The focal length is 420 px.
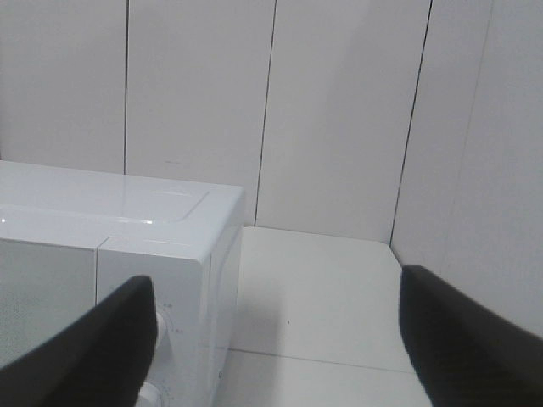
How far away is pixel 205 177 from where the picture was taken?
1.014m

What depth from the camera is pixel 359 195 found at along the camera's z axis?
101.5 centimetres

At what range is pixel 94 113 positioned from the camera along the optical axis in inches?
38.54

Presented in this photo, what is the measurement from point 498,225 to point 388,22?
504 mm

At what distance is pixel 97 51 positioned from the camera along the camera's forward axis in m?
0.933

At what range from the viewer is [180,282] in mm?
358

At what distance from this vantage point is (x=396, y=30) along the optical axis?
2.927 ft

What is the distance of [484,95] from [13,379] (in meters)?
0.717

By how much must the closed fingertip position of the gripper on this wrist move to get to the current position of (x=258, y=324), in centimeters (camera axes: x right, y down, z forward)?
(-2.6, 17.6, 55.8)

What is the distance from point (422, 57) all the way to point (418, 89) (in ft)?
0.224

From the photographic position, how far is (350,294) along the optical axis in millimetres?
801

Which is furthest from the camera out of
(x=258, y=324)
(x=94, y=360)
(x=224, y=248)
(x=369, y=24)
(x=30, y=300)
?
(x=369, y=24)

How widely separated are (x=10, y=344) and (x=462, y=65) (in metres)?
0.757

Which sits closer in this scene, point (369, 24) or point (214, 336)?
point (214, 336)

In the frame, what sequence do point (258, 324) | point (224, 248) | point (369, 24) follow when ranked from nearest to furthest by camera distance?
point (224, 248) < point (258, 324) < point (369, 24)

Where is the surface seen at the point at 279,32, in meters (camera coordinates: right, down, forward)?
(0.016, -0.332, 0.905)

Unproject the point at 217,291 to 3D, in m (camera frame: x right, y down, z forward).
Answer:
(-0.056, 0.106, 0.440)

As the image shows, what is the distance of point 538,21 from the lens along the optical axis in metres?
0.535

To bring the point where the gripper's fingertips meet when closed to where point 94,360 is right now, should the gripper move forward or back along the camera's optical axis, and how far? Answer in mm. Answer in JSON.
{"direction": "back", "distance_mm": 34}

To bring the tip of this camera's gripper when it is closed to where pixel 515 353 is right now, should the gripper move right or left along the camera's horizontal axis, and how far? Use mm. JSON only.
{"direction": "right", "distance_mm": 38}

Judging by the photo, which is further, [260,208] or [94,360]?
[260,208]

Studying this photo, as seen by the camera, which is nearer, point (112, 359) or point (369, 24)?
point (112, 359)

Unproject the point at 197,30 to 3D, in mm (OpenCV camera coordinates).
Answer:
(-159, -336, 907)

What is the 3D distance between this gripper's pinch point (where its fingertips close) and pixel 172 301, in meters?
0.269

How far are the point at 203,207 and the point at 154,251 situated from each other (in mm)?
118

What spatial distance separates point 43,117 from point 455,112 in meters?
0.879

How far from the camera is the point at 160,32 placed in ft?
2.996
